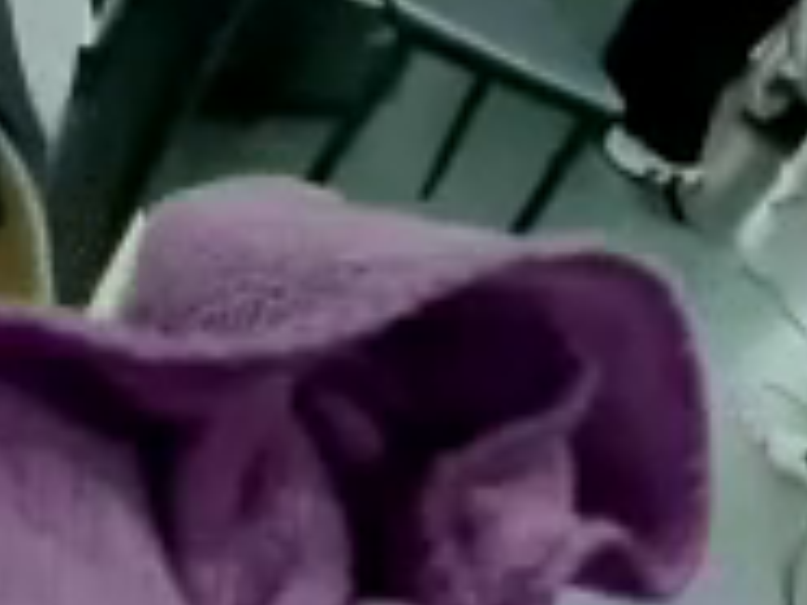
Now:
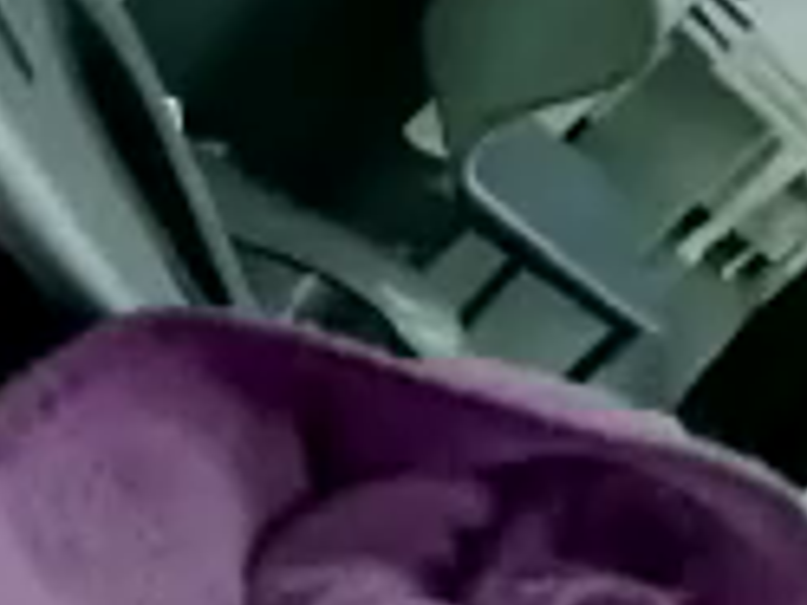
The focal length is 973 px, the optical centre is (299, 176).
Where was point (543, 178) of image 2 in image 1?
out of view
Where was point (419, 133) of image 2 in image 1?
out of view
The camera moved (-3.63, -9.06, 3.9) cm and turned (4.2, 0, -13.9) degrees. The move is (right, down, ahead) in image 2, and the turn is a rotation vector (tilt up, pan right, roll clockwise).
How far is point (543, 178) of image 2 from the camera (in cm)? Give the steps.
Match in image 1: out of view, so can't triangulate
Depth by eye ≈ 122.5 cm
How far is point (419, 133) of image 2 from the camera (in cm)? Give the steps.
Match in image 1: out of view, so can't triangulate
Depth by eye ≈ 142.3 cm
